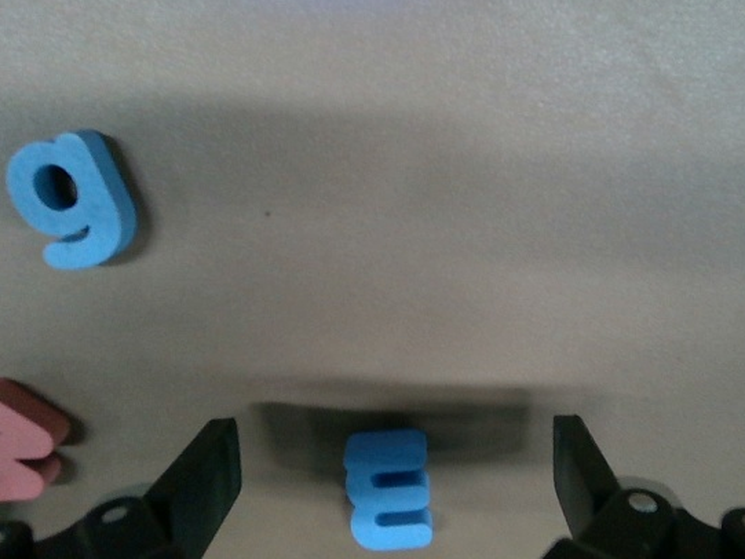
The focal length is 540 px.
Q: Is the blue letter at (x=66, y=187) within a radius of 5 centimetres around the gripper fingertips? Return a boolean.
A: False
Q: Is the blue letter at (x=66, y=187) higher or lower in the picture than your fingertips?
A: Higher
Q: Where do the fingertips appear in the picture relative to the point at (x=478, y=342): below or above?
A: Below
